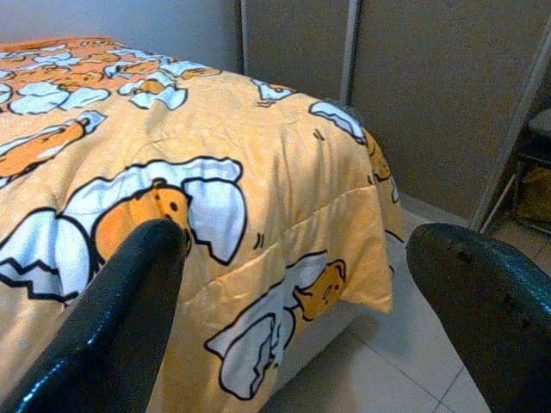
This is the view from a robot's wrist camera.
- farther from camera (point (x=517, y=345) vs point (x=31, y=55)): point (x=31, y=55)
- farther from camera (point (x=134, y=232) vs point (x=362, y=206)): point (x=362, y=206)
- farther from camera (point (x=337, y=239) vs point (x=365, y=23)): point (x=365, y=23)
- point (x=156, y=105) depth: 23.6 in
